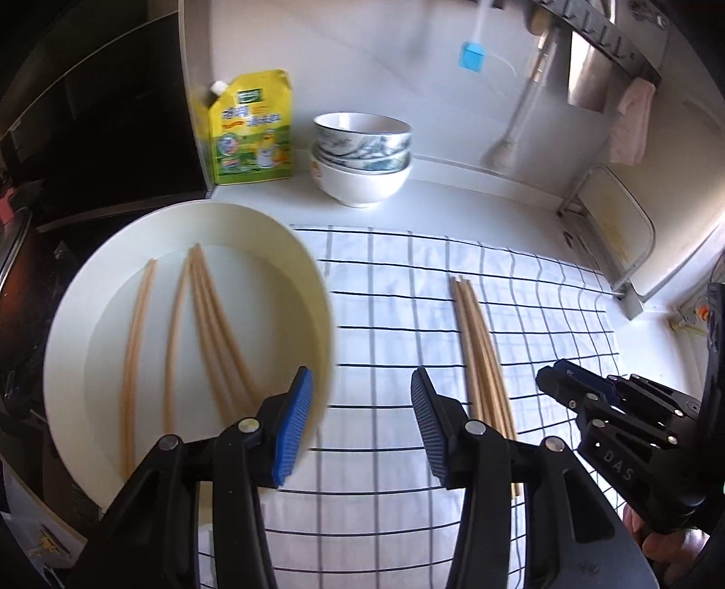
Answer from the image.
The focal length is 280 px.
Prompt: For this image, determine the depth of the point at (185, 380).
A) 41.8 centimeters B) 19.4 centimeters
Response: B

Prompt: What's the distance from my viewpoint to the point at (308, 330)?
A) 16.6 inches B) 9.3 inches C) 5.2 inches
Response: B

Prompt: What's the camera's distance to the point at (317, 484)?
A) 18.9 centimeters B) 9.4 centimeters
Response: A

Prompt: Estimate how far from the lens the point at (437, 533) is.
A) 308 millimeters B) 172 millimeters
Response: B

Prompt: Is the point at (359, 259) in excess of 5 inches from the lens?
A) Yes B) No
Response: A

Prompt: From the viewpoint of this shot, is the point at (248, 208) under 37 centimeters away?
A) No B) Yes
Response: B

